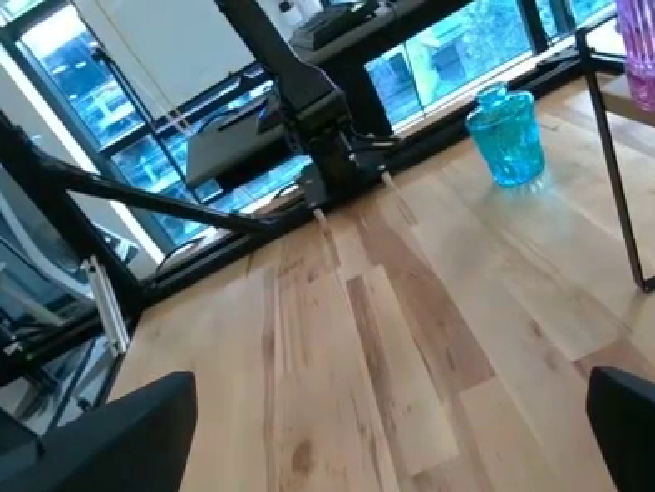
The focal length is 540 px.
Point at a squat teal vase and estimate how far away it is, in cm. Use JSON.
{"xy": [504, 127], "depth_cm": 54.3}
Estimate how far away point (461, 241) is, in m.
0.536
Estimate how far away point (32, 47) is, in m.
3.275
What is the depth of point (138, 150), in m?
3.551
